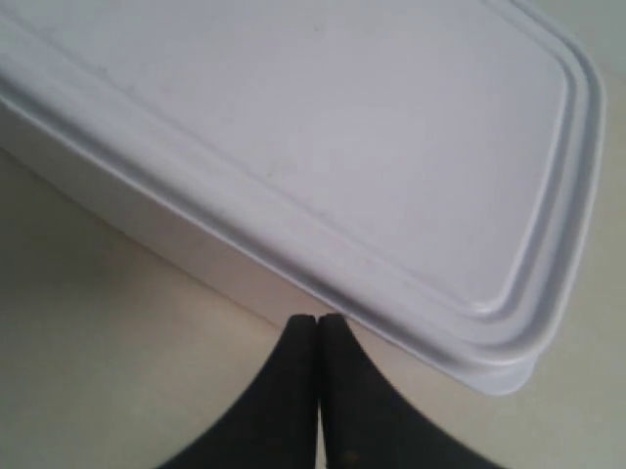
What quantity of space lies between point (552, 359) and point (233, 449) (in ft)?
0.619

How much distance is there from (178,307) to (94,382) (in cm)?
3.4

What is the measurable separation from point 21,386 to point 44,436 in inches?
0.64

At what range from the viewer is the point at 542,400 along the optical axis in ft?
0.659

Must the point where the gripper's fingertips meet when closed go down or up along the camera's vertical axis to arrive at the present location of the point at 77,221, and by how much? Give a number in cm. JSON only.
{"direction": "up", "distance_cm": 3.2}

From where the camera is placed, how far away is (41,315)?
15.4cm

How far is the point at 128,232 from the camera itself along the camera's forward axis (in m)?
0.170

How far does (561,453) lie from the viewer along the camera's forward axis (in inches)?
7.61

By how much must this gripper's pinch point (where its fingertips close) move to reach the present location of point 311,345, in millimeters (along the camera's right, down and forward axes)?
(-2, -7, -21)

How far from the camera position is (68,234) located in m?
0.168

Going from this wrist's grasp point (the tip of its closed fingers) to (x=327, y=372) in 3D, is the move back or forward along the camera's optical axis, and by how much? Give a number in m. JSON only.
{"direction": "back", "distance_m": 0.030}

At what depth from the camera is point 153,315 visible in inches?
6.51

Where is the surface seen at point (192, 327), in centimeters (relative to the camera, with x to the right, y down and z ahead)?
(-4.1, 3.9, 16.8)

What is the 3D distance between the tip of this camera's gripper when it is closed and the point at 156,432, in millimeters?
67

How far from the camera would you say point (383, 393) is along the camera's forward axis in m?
0.081

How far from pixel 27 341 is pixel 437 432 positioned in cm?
13.3

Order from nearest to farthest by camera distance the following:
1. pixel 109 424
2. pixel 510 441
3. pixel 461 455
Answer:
pixel 461 455 → pixel 109 424 → pixel 510 441

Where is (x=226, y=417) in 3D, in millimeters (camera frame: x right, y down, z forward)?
(-13, 31, 74)

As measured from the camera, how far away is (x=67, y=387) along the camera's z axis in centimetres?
14.8

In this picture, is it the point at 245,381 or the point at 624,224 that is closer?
the point at 245,381

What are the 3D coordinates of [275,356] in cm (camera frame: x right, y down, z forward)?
(-0.7, 2.8, 9.5)

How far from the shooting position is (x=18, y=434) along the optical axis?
0.139 metres

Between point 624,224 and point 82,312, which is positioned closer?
point 82,312

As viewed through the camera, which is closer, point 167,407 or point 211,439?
point 211,439

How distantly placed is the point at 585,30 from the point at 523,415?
22.6 centimetres

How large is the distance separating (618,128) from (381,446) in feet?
1.012

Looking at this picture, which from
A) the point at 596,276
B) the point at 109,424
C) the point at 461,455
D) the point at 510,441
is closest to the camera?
the point at 461,455
